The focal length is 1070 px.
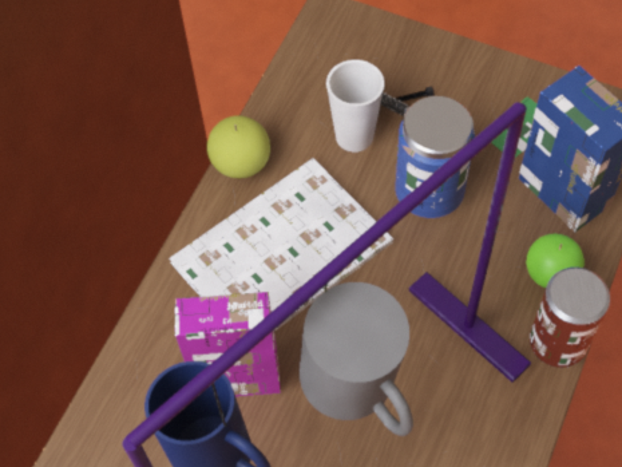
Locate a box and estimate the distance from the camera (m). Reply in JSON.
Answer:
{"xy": [578, 147], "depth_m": 1.154}

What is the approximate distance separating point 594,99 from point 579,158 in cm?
6.5

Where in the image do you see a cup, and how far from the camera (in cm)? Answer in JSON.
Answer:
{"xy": [355, 90], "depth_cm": 130.2}

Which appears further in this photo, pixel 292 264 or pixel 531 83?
pixel 531 83

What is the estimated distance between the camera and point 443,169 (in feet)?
2.67

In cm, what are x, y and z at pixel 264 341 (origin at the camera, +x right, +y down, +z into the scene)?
(-4.6, 10.6, 105.3)

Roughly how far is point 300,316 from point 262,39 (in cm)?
137.3

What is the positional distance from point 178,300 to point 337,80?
1.229 ft

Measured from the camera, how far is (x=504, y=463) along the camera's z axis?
44.29 inches

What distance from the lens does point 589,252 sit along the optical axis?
1.25 metres

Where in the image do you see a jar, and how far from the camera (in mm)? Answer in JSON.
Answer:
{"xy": [430, 147], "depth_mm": 1162}

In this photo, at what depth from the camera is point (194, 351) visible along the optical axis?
41.74 inches

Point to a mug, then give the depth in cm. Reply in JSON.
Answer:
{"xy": [197, 420], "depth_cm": 95.1}

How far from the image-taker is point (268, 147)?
128.5cm

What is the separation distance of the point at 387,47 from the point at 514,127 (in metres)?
0.58

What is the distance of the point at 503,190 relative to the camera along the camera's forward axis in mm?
942

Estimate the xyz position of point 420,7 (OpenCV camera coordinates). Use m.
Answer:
(0.257, -0.529, 2.514)

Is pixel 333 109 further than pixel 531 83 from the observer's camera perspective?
No

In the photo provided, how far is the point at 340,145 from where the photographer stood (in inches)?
52.44

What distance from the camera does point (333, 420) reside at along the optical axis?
3.791 ft

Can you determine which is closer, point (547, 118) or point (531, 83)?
point (547, 118)
